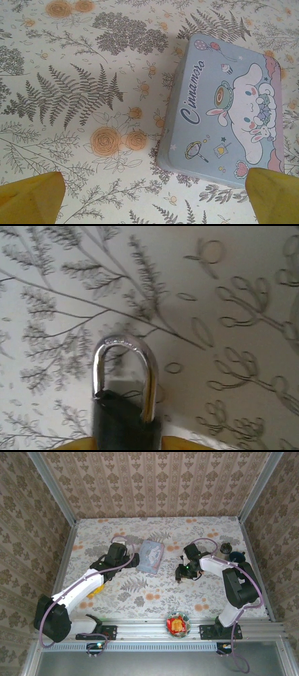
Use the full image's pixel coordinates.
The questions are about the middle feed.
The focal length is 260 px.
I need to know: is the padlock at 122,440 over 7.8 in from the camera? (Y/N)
N.
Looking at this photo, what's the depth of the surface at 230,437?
Roughly 3.9 in.
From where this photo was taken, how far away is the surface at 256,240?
Roughly 3.2 in.
